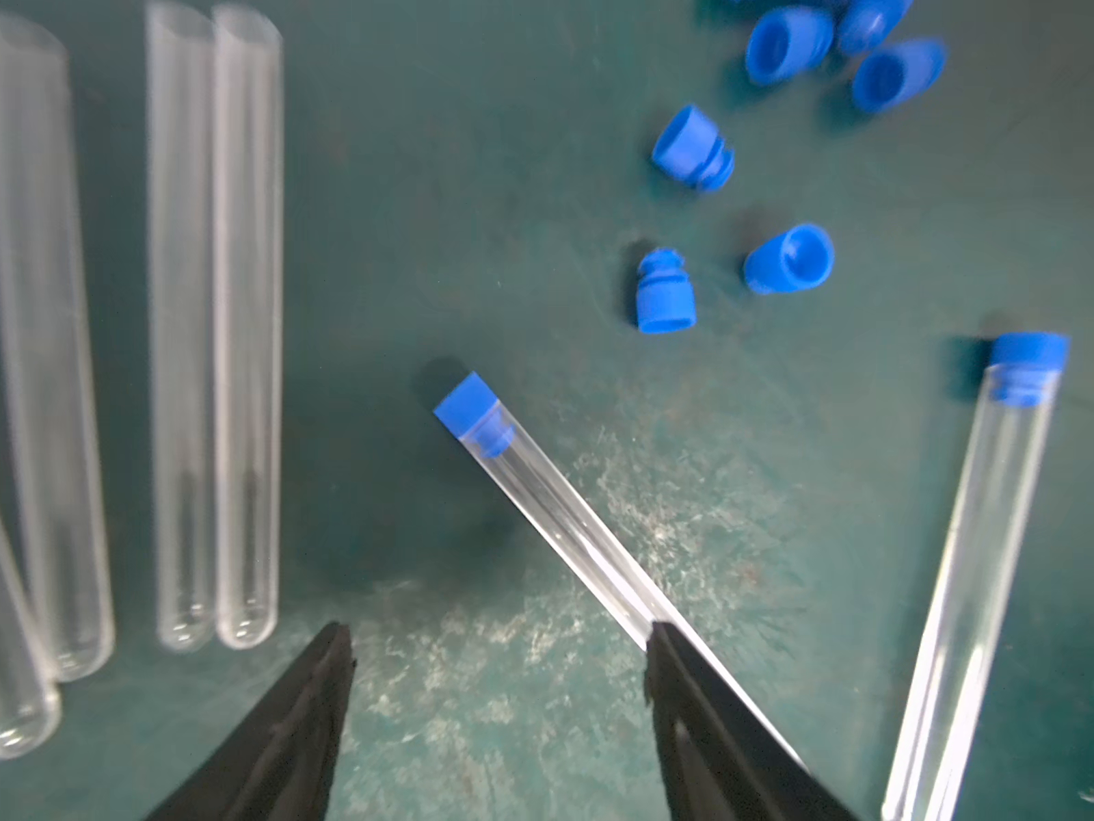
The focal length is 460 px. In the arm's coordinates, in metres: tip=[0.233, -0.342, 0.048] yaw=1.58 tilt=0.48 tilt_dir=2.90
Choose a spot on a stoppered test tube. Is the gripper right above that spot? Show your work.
Stoppered test tube: at (558, 516)
Spot straight below the gripper: (482, 588)
Gap right in the image ≈ 0.022 m
Gap up in the image ≈ 0.019 m
Image right, in the arm's axes = (cos(yaw), sin(yaw)) = (cos(1.58), sin(1.58)) = (-0.009, 1.000)
Image up, in the arm's axes = (-sin(yaw), cos(yaw)) = (-1.000, -0.009)
Move = gap right × image right + gap up × image up = 0.022 × (-0.009, 1.000) + 0.019 × (-1.000, -0.009) = (-0.019, 0.022) m
Goal = tip + move = (0.233, -0.342) + (-0.019, 0.022) = (0.214, -0.320) m
Length of the move = √((-0.019)² + 0.022²) = 0.029 m
Lined up (within 0.02 m)? 0.029 ≥ 0.02, so no
